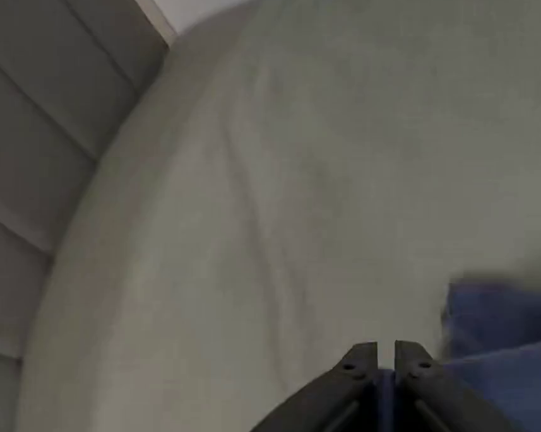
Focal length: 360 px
[INFO] the spot at pixel (212, 87) / the spot at pixel (321, 4) distance (inches): 7.4
[INFO] viewer distance to the spot at pixel (214, 196) (inches): 12.4
[INFO] the spot at pixel (397, 202) range from camera (inches): 8.5
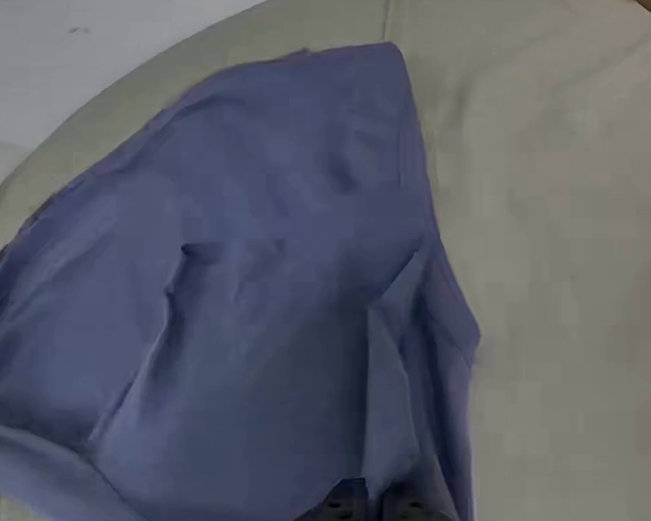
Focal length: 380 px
[INFO] the spot at pixel (496, 296) / the spot at pixel (212, 288) distance (inches): 6.5
[INFO] viewer distance to the spot at pixel (212, 288) (inches): 9.3
[INFO] the spot at pixel (200, 53) range from camera (inches): 22.8
